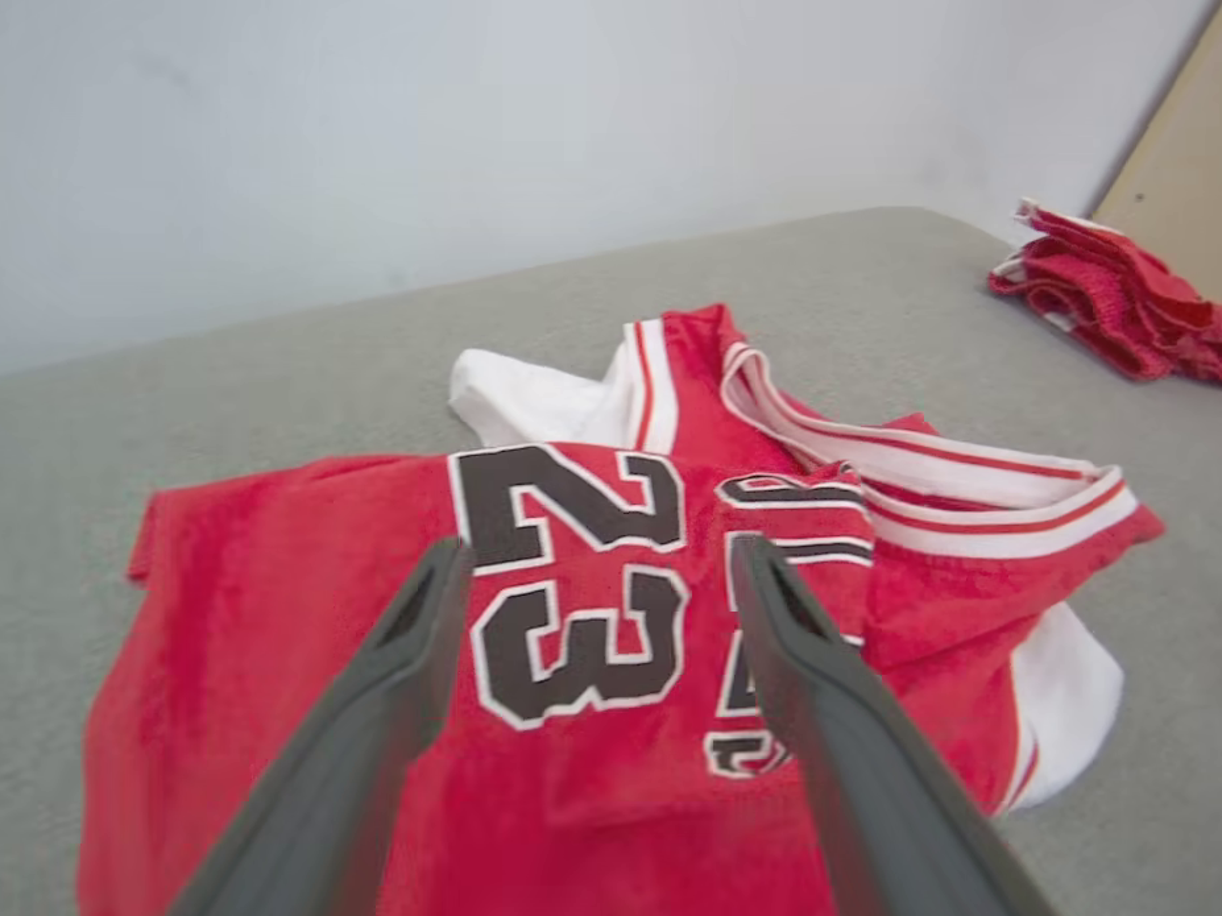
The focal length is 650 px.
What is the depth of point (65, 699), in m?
0.193
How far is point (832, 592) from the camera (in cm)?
19.7
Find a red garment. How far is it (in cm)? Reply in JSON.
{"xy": [1093, 281], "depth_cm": 40.3}
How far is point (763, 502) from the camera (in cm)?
21.2
